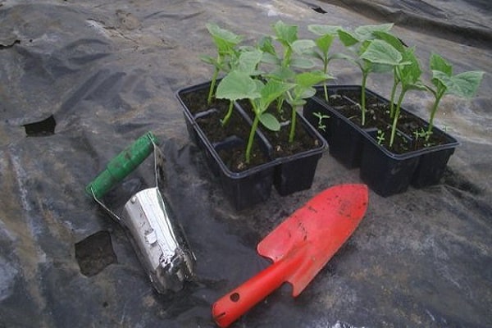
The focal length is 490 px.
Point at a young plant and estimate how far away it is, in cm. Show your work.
Location: (400, 72)
Opposite edges: (387, 42), (392, 145)
Apparent size = √((392 − 387)² + (145 − 42)²) = 103 px
Actual size ≈ 14.8 cm
Distance from the camera = focal length × actual size / apparent size = 490 × 14.8 / 103 = 70.4 cm
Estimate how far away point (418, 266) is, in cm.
68.9
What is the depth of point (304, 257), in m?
0.673
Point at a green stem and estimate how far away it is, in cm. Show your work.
Location: (396, 116)
Opposite edges: (389, 147), (403, 88)
Apparent size = √((403 − 389)² + (147 − 88)²) = 61 px
Actual size ≈ 9.0 cm
Distance from the camera = focal length × actual size / apparent size = 490 × 9.0 / 61 = 72.3 cm
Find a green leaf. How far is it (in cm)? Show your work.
Location: (461, 83)
Opposite edges: (433, 76), (479, 84)
Apparent size = √((479 − 433)² + (84 − 76)²) = 47 px
Actual size ≈ 6.3 cm
Distance from the camera = focal length × actual size / apparent size = 490 × 6.3 / 47 = 65.7 cm
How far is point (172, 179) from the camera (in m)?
0.807
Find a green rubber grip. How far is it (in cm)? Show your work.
Location: (121, 166)
Opposite edges: (89, 195), (154, 136)
Apparent size = √((154 − 89)² + (195 − 136)²) = 88 px
Actual size ≈ 13.4 cm
Distance from the camera = focal length × actual size / apparent size = 490 × 13.4 / 88 = 74.6 cm
